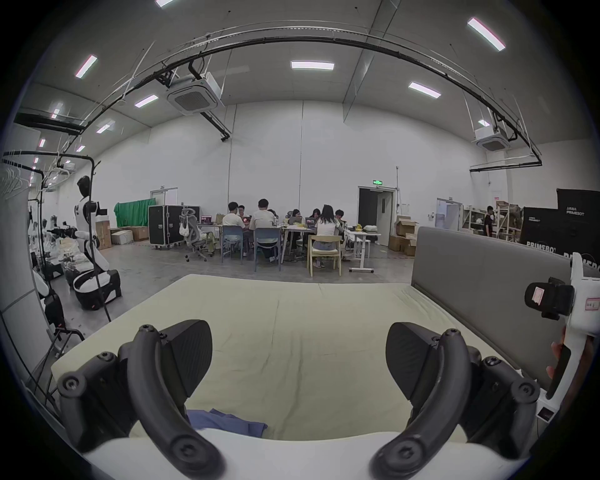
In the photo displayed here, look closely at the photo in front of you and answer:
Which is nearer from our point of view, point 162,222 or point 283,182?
point 162,222

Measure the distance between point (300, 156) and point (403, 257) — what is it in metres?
4.762

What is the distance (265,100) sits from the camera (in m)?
5.395

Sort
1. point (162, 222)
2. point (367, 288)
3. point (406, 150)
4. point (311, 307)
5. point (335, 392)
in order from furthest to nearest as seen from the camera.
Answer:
1. point (406, 150)
2. point (162, 222)
3. point (367, 288)
4. point (311, 307)
5. point (335, 392)

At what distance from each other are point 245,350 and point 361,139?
23.036 ft

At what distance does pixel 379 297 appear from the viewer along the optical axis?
3.723ft

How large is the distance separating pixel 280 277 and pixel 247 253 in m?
1.529

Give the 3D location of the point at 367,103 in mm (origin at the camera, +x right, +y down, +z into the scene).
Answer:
(2572, -5244, 5164)

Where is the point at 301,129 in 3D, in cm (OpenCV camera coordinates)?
(3.9, -403.5, 563.5)

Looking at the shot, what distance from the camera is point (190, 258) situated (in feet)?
12.025

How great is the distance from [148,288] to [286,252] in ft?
10.883

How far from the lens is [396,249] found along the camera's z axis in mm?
5547

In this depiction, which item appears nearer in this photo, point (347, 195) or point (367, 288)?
point (367, 288)

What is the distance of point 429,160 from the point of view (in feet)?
18.782

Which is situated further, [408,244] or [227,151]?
[227,151]

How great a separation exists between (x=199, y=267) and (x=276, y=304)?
270.9 centimetres

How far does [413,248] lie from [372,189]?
2.598m

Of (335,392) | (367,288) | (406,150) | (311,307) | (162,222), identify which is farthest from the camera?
(406,150)

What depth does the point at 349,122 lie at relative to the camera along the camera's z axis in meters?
5.572

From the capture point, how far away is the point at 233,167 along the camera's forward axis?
583.1 cm

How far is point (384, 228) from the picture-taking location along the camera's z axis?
21.782ft

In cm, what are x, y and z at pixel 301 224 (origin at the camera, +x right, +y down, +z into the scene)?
(1.8, -38.2, 419.2)

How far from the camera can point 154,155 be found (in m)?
5.594
